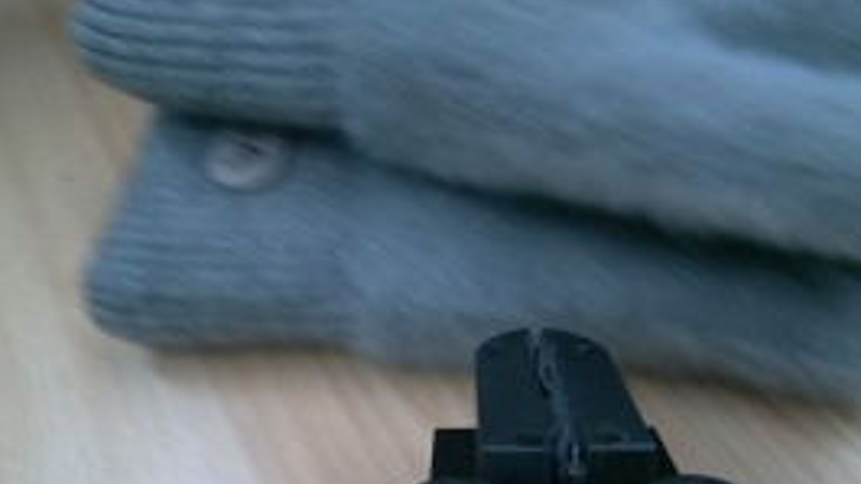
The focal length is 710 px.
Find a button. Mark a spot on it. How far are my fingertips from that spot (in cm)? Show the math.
Where the fingertips would meet: at (532, 378), depth ≈ 11.2 cm
Button: at (245, 154), depth ≈ 15.5 cm
Forward = object depth - fingertip depth = 15.5 - 11.2 = 4.3 cm
Right of the fingertips ≈ -6.0 cm
Down from the fingertips ≈ -4.7 cm
Straight-line distance = sqrt(forward^2 + right^2 + down^2) = sqrt(4.3^2 + (-6.0)^2 + (-4.7)^2) = 8.8 cm
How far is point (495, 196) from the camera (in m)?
0.142
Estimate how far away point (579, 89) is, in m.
0.123
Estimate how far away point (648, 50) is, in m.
0.123
